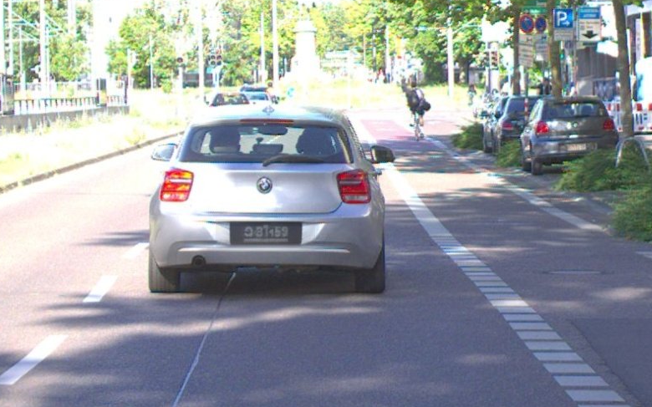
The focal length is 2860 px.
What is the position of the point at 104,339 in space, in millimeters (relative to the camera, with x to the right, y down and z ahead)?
(-1378, 841, 17864)

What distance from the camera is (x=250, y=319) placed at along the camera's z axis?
19.6 metres

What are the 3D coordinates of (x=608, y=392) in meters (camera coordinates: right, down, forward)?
(1.45, 0.96, 14.64)

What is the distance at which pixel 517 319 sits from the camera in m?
19.5

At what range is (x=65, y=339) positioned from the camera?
17.8 m

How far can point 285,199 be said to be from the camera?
66.5 ft

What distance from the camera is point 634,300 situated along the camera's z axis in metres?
21.5

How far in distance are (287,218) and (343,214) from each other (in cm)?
40

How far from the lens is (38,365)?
1594 centimetres

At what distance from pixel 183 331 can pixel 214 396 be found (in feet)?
13.0

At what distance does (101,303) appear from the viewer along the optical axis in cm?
2096

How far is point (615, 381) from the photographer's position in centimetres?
1517

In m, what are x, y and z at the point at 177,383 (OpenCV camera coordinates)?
(-0.78, 0.93, 15.03)

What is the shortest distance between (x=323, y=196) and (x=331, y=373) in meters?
4.76

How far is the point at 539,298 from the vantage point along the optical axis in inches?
854

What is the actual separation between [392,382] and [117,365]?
1794mm
